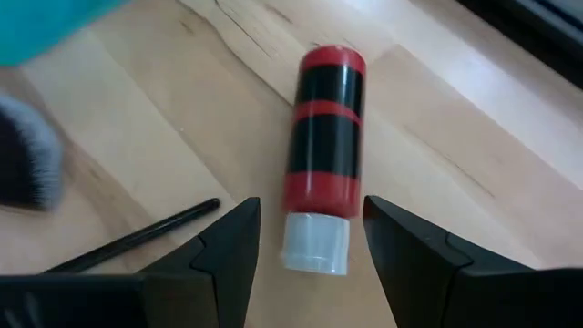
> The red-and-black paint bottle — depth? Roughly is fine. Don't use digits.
One hundred twenty millimetres
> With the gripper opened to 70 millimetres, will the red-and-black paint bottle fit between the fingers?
Yes
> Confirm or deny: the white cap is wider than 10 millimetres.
Yes
